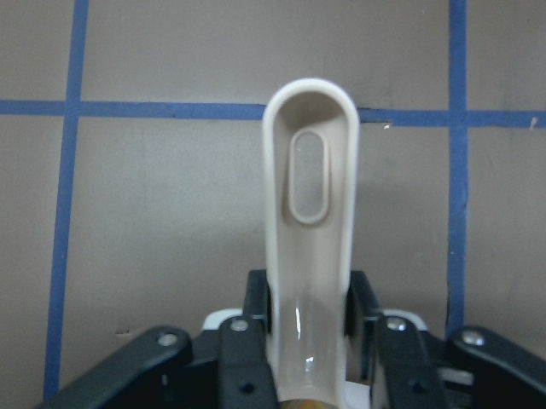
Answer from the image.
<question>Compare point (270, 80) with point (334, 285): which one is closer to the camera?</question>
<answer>point (334, 285)</answer>
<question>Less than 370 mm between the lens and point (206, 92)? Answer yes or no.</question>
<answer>yes</answer>
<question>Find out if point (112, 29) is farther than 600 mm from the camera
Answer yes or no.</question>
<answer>no</answer>
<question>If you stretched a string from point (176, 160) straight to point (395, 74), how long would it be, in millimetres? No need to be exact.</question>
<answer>143</answer>
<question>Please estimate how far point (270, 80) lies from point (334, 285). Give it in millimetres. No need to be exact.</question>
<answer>144</answer>
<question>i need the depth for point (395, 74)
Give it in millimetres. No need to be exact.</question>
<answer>234</answer>
